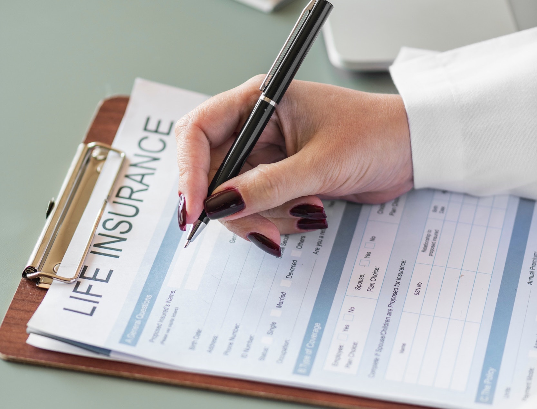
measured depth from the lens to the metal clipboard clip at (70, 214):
18.7 in.
